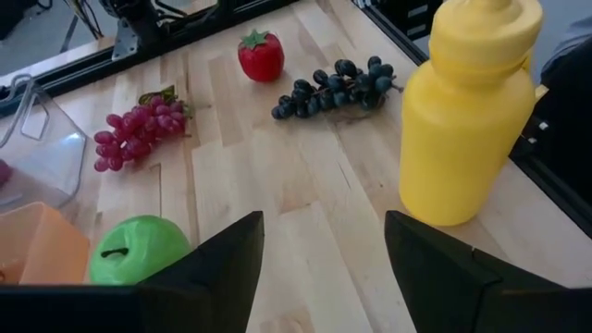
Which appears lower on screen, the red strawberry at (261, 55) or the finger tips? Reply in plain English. In the image, the finger tips appear lower than the red strawberry at (261, 55).
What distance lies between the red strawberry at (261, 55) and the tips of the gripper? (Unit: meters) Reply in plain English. Straight-line range from the fingertips to the red strawberry at (261, 55): 0.341 meters.
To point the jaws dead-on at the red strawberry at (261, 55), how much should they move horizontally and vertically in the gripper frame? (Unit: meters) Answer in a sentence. To center the red strawberry at (261, 55) on the tool axis, the gripper moves 0.061 meters left and 0.061 meters up.
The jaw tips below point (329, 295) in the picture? No.
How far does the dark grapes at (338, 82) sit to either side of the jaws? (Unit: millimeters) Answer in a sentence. To line the gripper up with the dark grapes at (338, 82), it needs to move 36 millimeters right.
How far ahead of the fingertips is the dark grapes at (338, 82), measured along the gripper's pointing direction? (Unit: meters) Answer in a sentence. In the gripper's forward direction, the gap from the tips to the dark grapes at (338, 82) measures 0.272 meters.
